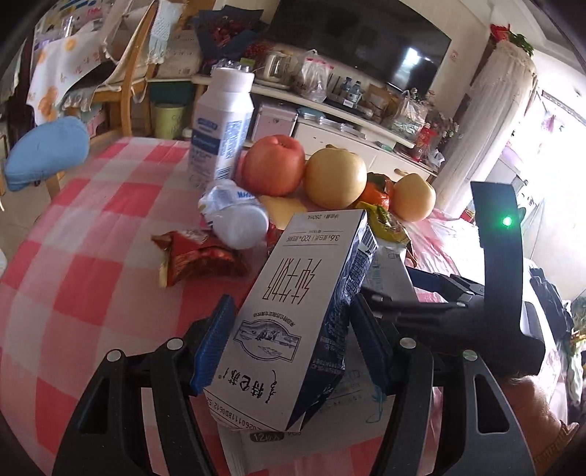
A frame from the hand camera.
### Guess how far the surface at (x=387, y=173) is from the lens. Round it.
142 centimeters.

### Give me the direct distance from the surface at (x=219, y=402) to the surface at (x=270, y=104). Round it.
127 centimeters.

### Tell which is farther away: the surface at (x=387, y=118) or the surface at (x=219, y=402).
The surface at (x=387, y=118).

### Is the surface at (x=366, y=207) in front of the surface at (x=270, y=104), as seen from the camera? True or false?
True.

